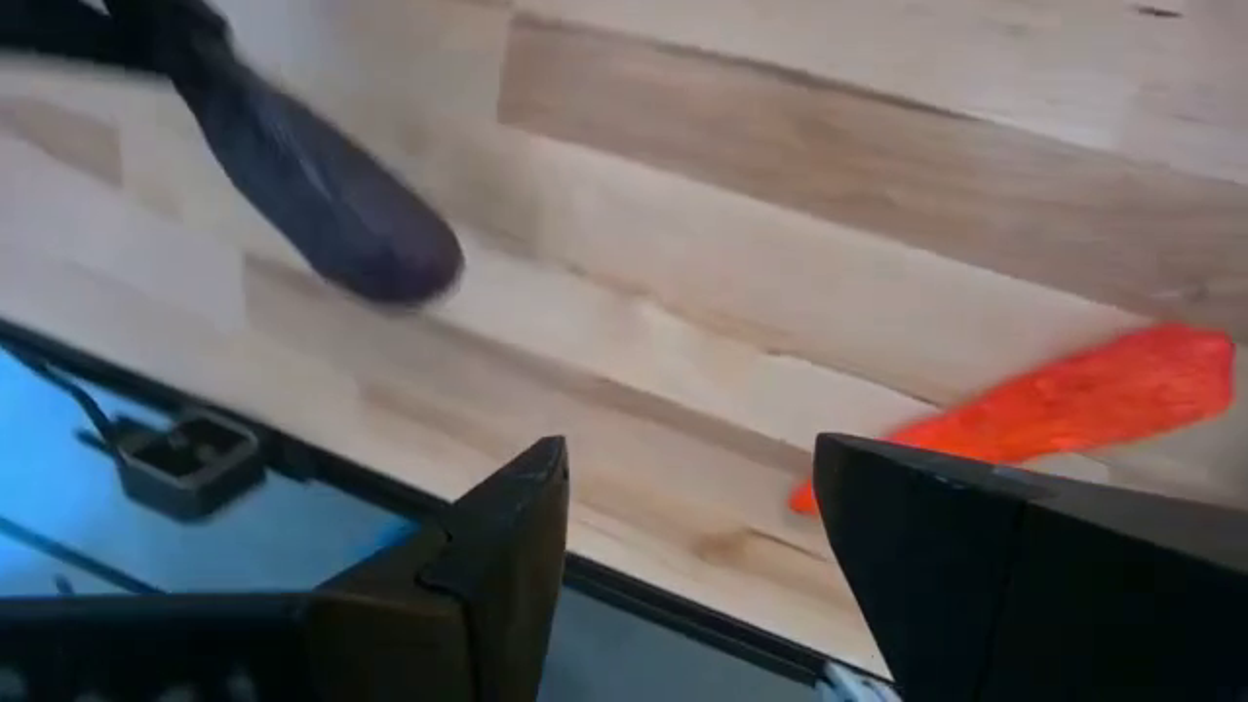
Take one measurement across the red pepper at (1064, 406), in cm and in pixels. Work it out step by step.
Actual span ≈ 3.0 cm
Opposite edges: (1051, 363), (1079, 450)
Span in the image = √((1079 - 1051)² + (450 - 363)²) = 91 px
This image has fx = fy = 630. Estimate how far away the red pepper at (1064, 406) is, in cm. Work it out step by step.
Depth = focal length × actual span / span in the image = 630 × 3.0 / 91 = 20.8 cm
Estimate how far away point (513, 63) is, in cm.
23.2
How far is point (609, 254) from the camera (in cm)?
24.8
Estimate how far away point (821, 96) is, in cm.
20.9
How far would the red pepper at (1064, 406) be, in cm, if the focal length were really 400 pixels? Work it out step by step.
Depth = focal length × actual span / span in the image = 400 × 3.0 / 91 = 13.2 cm
